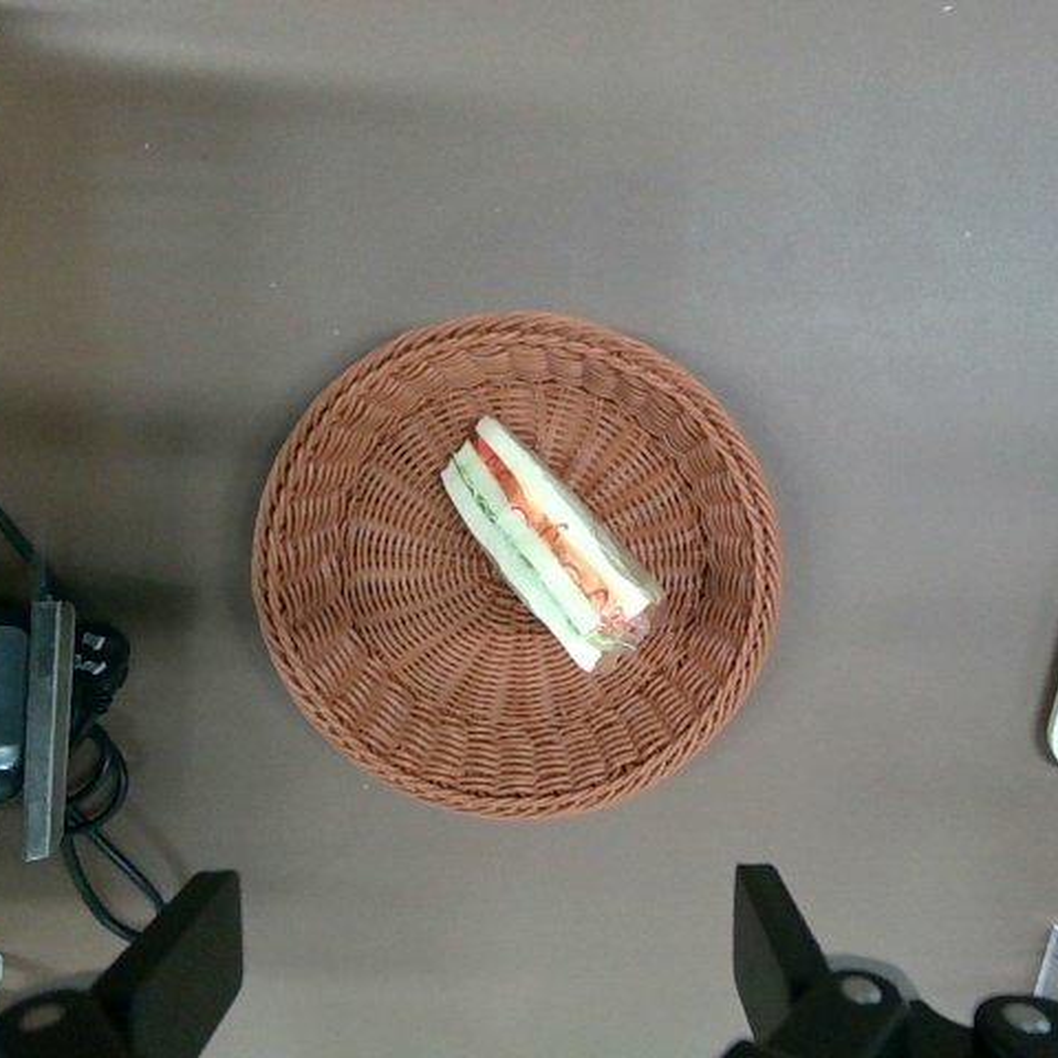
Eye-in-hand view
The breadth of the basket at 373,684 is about 29 cm.
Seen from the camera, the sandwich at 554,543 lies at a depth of 42 cm.
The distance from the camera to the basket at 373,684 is 52 cm.
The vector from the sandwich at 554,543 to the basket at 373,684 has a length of 17 cm.
